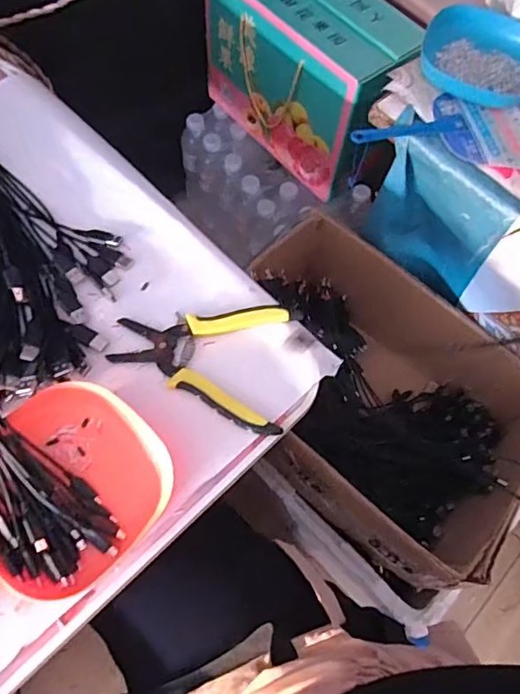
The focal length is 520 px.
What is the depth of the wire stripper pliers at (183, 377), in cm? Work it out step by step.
Opposite edges: (118, 320), (290, 320)
True size across the line of sight: about 15.1 cm
Apparent size = 290 - 118 = 172 px
Depth = focal length * true size / apparent size = 520 * 15.1 / 172 = 45.7 cm
